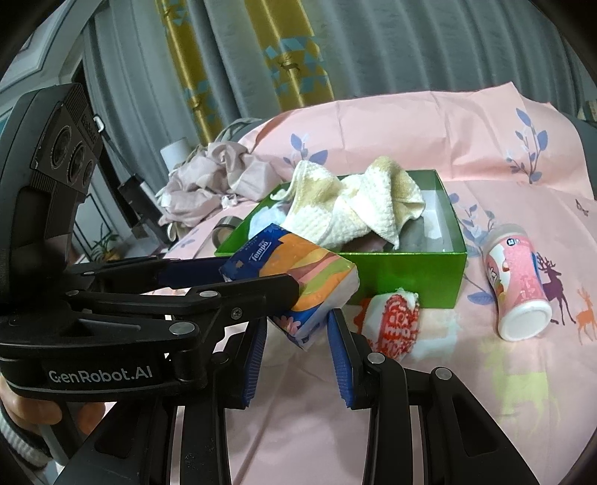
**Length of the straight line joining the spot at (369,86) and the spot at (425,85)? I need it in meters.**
0.230 m

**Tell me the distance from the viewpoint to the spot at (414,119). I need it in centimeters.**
39.0 cm

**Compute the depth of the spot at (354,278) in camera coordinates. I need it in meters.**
0.119 m

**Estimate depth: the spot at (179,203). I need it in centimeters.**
50.1 cm

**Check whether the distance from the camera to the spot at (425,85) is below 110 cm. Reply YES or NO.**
YES

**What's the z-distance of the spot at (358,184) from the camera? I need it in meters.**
0.274 m

